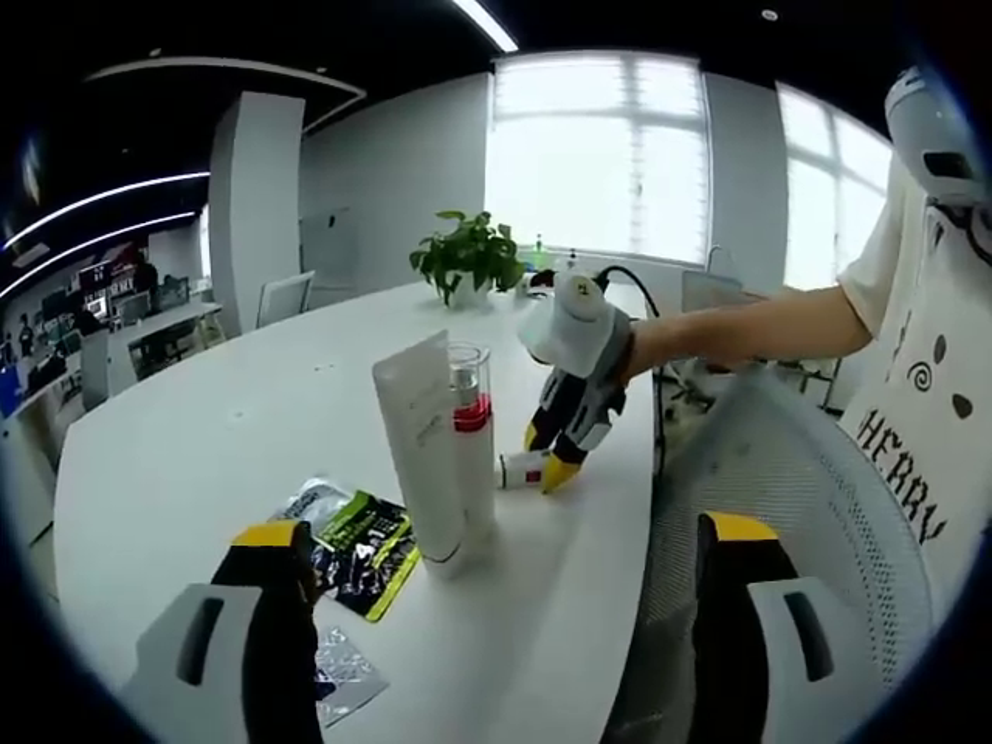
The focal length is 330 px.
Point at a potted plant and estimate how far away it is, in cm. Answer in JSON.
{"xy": [467, 262], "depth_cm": 97.7}
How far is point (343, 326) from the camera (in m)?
0.88
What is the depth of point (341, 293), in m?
3.10
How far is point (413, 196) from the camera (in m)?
2.51
